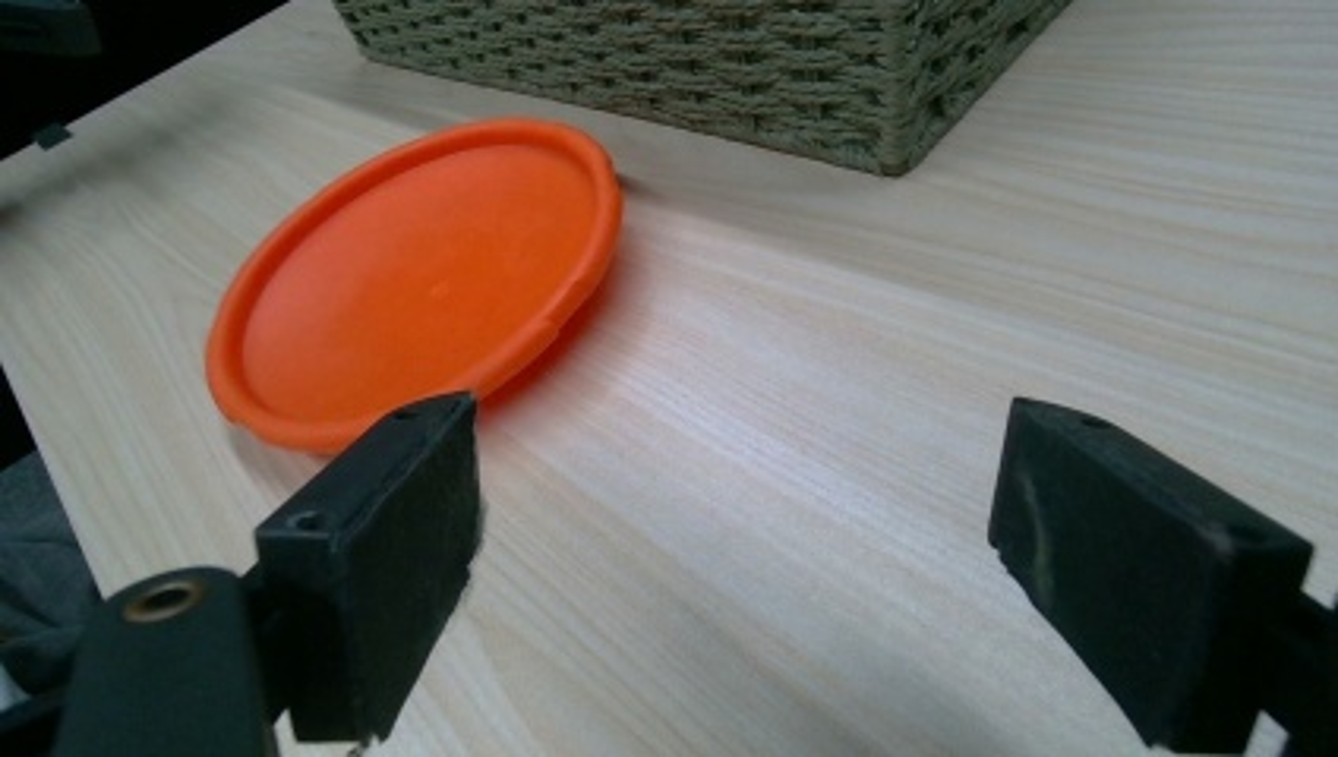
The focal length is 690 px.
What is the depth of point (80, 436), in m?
0.25
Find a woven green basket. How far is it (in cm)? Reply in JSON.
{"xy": [837, 80], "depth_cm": 21.5}
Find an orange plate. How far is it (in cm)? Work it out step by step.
Position in the image: (411, 288)
Opposite edges: (206, 361), (619, 203)
Apparent span = √((619 − 206)² + (361 − 203)²) = 442 px
True span ≈ 14.5 cm
Depth = focal length × true span ÷ apparent span = 690 × 14.5 ÷ 442 = 22.6 cm
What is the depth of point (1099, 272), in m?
0.18
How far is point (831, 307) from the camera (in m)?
0.20
